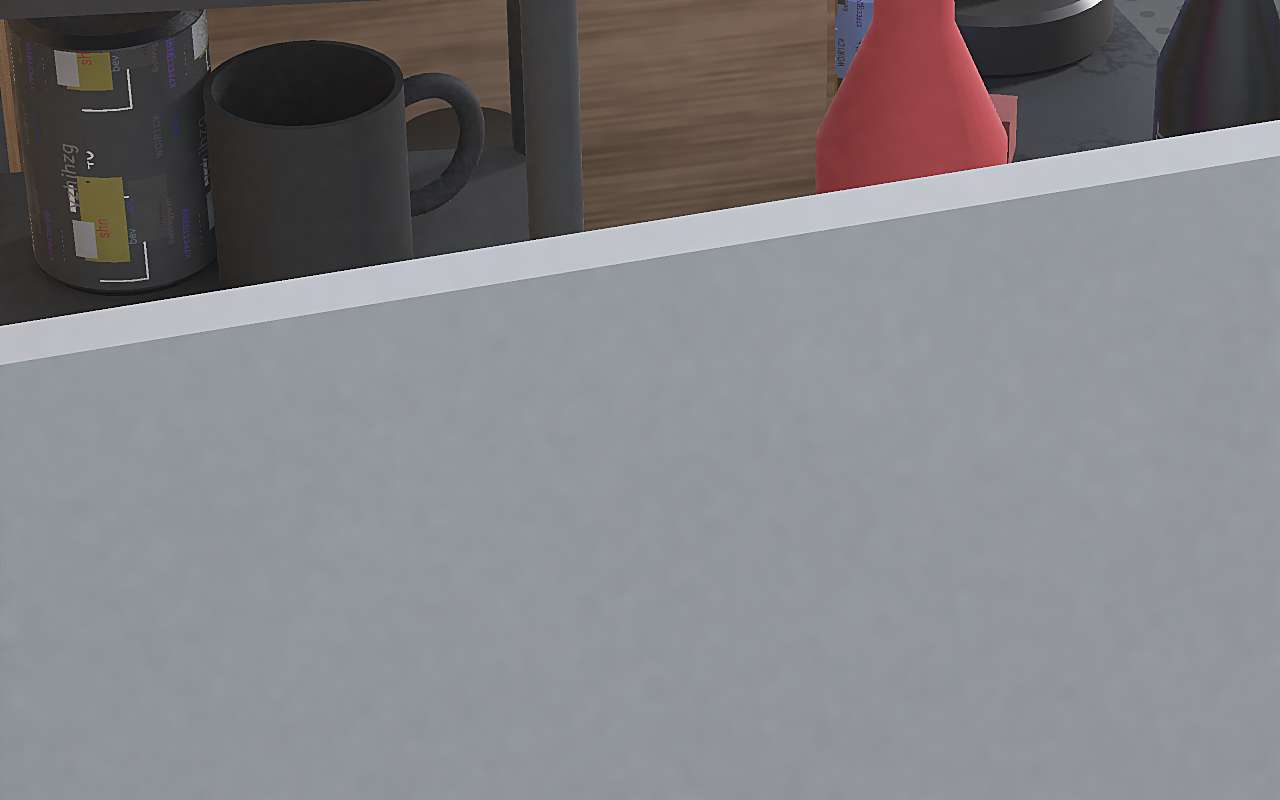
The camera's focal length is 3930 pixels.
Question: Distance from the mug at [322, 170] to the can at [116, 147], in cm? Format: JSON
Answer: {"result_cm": 8}

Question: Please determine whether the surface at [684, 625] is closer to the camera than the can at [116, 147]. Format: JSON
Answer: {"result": true}

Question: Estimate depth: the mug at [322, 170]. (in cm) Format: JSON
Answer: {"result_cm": 145}

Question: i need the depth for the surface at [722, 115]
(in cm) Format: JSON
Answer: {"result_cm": 176}

